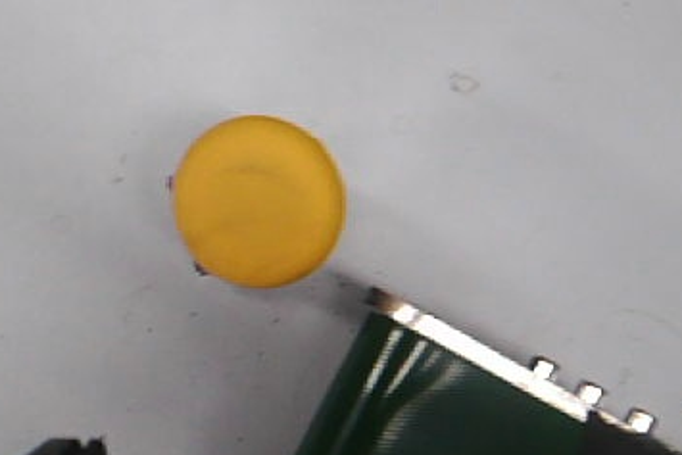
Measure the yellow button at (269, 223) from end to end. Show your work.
Physical size: about 3.8 cm
Edge pixels: (220, 125), (297, 278)
Size in pixels = sqrt((297 - 220)^2 + (278 - 125)^2) = 171 px
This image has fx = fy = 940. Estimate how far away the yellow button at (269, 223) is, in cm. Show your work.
Depth = focal length * physical size / size in pixels = 940 * 3.8 / 171 = 20.9 cm
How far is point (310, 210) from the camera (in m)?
0.210
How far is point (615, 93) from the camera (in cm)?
29.6
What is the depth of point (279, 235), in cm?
21.0
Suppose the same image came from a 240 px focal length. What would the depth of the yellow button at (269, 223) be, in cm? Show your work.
Depth = focal length * physical size / size in pixels = 240 * 3.8 / 171 = 5.3 cm
